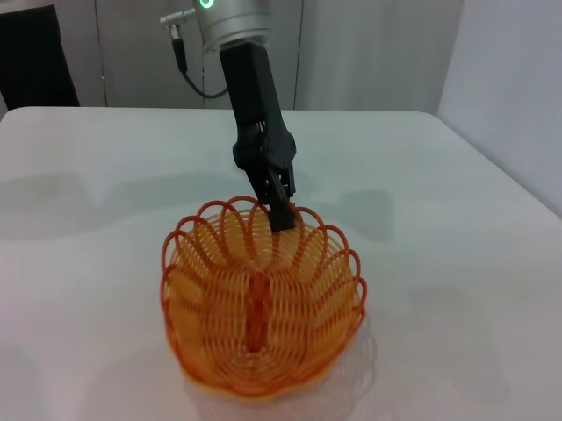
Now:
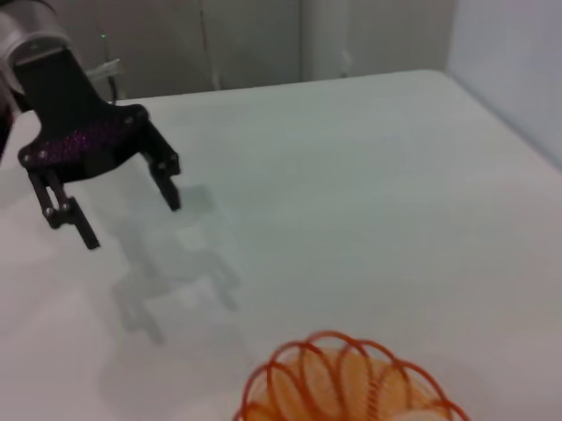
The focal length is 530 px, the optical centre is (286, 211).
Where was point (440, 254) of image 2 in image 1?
[425, 268]
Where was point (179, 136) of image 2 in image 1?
[169, 143]
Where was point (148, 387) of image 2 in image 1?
[110, 364]
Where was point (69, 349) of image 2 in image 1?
[29, 321]
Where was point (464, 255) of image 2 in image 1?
[449, 271]
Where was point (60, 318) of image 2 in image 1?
[23, 292]
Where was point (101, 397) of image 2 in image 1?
[57, 370]
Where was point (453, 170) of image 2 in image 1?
[440, 197]
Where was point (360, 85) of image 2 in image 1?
[351, 119]
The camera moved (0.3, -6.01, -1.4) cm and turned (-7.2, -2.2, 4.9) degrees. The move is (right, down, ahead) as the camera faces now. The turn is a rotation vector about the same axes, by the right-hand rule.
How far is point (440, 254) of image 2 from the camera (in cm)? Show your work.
In image 1: (425, 268)
Lens distortion: small
With the camera's turn undone = (425, 268) rotated by (7.2, 2.2, -4.9) degrees = (448, 188)
Parallax in y = 188 - 254 = -66 px
Pixels from centre = 188 - 211 = -23 px
Depth = (focal length * move down - pixels from centre * move ahead) / parallax = (530 * (-6.01) - (-23) * (-1.4)) / (-66) = (-3185.3 - 32.2) / (-66) = -3217.5 / (-66) = 48.8 cm
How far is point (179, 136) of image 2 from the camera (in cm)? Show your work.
In image 1: (169, 143)
Lens distortion: small
With the camera's turn undone = (169, 143) rotated by (7.2, 2.2, -4.9) degrees = (179, 84)
Parallax in y = 84 - 136 = -52 px
Pixels from centre = 84 - 211 = -127 px
Depth = (focal length * move down - pixels from centre * move ahead) / parallax = (530 * (-6.01) - (-127) * (-1.4)) / (-52) = (-3185.3 - 177.8) / (-52) = -3363.1 / (-52) = 64.7 cm
